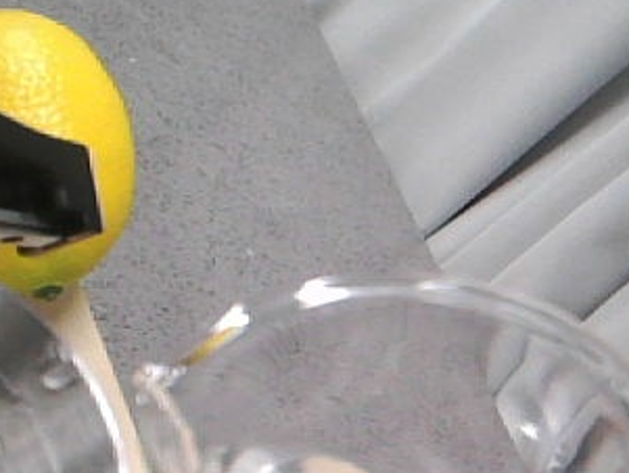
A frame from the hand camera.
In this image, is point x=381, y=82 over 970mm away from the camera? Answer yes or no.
no
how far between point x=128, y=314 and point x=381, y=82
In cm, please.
36.9cm
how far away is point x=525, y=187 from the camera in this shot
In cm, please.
62.9cm
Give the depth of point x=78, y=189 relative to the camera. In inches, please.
7.7in
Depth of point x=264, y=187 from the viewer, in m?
0.540m
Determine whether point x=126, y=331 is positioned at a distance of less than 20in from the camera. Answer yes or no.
yes
